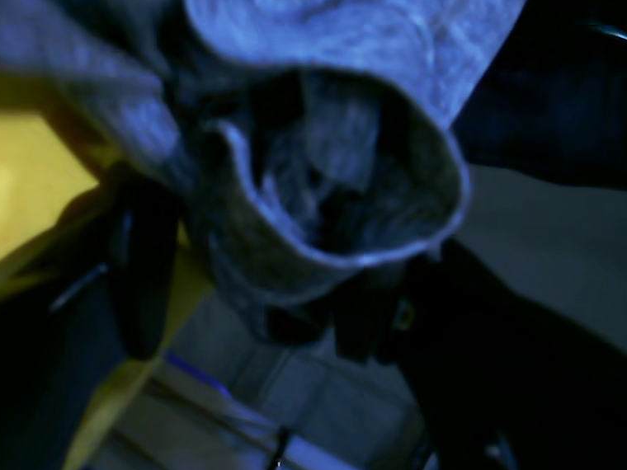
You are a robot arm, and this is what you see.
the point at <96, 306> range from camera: 7.4 cm
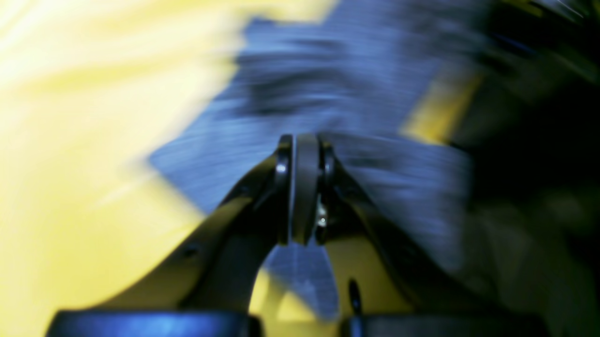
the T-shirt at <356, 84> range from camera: 23.1 cm
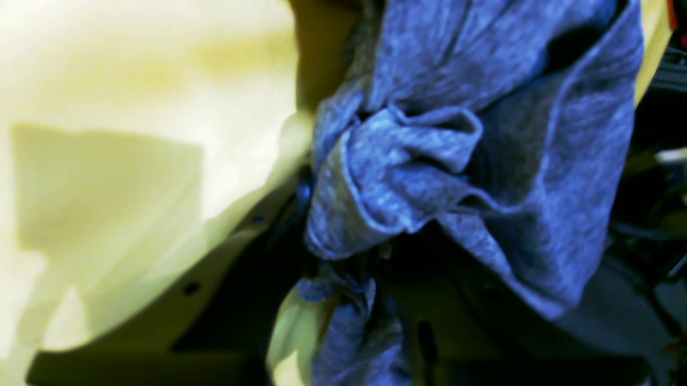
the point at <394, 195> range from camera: 8.7 cm
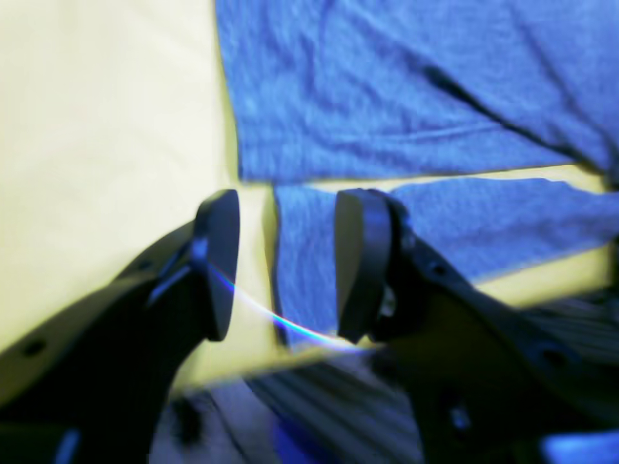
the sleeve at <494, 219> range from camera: 27.6 cm
